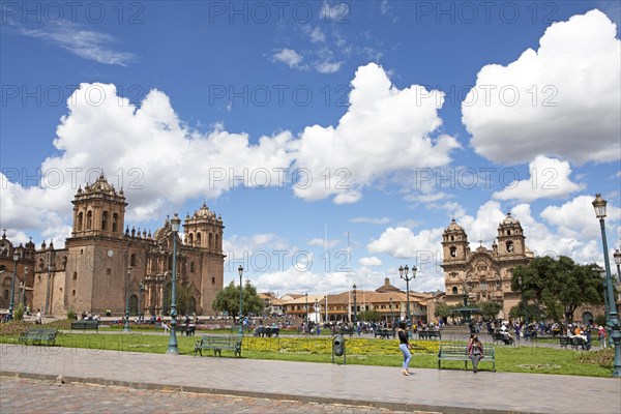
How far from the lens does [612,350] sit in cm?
1795

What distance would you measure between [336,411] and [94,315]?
52550 mm

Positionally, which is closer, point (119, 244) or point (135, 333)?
point (135, 333)

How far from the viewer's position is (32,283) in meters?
73.1

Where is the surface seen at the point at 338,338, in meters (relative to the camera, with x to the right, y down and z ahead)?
(0.86, 3.98, 16.17)

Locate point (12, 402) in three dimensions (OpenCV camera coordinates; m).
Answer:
(-5.17, 3.39, 9.33)

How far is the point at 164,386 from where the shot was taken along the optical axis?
440 inches

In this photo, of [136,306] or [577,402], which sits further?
[136,306]

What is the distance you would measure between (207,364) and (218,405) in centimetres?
634

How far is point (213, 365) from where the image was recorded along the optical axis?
15398 mm

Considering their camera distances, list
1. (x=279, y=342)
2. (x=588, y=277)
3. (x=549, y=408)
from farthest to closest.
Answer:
(x=588, y=277)
(x=279, y=342)
(x=549, y=408)

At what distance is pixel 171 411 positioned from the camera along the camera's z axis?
28.8 ft

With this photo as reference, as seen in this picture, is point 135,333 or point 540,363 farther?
point 135,333

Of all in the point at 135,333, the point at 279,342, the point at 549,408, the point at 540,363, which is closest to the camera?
the point at 549,408

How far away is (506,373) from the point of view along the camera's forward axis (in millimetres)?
14656

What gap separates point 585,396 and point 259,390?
6301 mm

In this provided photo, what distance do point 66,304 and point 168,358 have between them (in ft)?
158

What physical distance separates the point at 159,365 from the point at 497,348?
17.0 meters

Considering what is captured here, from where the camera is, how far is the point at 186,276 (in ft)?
243

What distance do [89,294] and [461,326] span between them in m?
39.0

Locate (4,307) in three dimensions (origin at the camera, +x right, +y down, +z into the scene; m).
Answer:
(-36.89, 12.17, 64.75)

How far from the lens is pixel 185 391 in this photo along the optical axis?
10961 mm

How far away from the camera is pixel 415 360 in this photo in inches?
693
